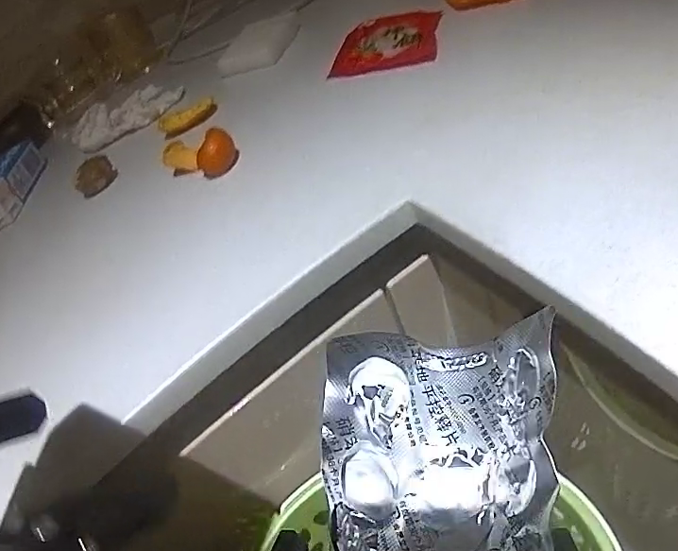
From the lens, point 645,358 is about 0.21 m away.
Point 417,408 and point 491,55 sit about 0.38 m from each other.
Between point 491,55 and point 618,376, the one more in the foreground is point 618,376.
The camera sees point 522,244 at a depth of 0.27 m.
As for point 417,408 and point 195,193, the farther away is point 195,193.
The Euclidean distance from point 522,232 to point 522,244 measures 0.01 m.
As far as I can tell, point 522,232 is 0.28 m from the camera.
As the crow flies, point 195,193 to point 618,376 is 0.30 m.
